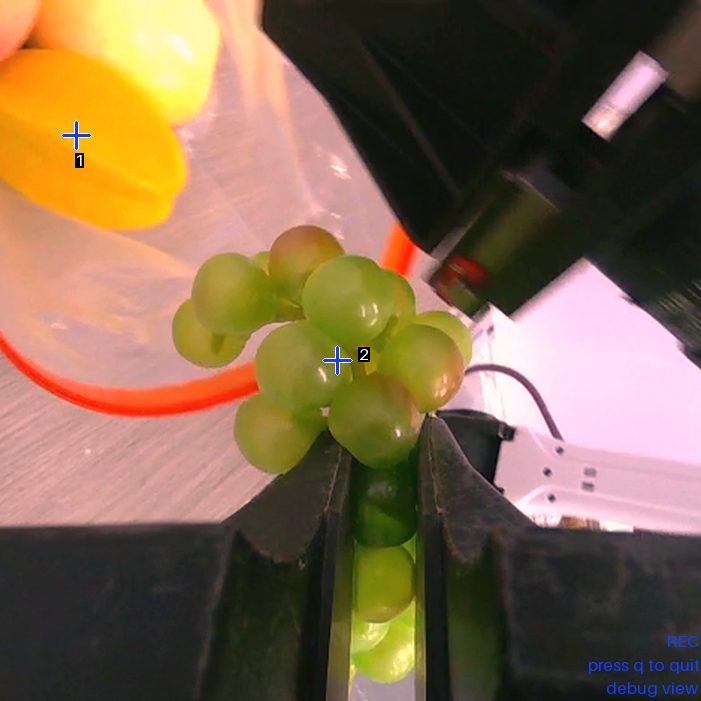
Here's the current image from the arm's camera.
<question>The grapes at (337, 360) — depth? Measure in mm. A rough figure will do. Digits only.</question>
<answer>124</answer>
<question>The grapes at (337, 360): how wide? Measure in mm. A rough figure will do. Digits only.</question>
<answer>18</answer>
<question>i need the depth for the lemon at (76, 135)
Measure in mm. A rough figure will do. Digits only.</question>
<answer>236</answer>
